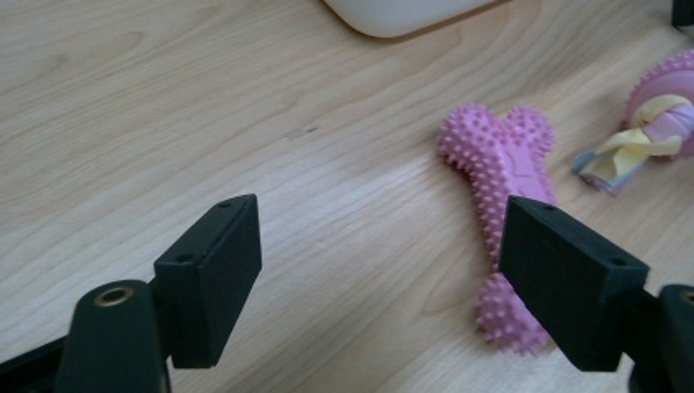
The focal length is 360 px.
Of the spot at pixel (629, 223) and the spot at pixel (51, 297), which has the smaller depth?

The spot at pixel (51, 297)

How far does the camera sit from the spot at pixel (157, 63) (centimeters)?

20.3 cm

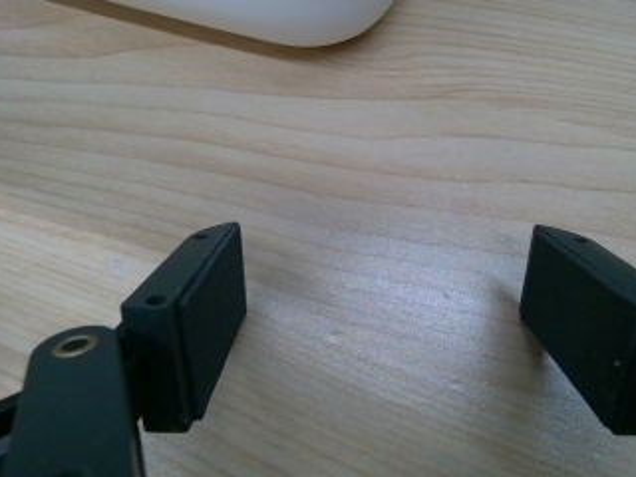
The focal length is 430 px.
Of the spot at pixel (265, 372) and the spot at pixel (318, 181), which has the smaller depth?

The spot at pixel (265, 372)

How far does the camera sit from the spot at pixel (263, 416) (centimeters)?

9.3 cm

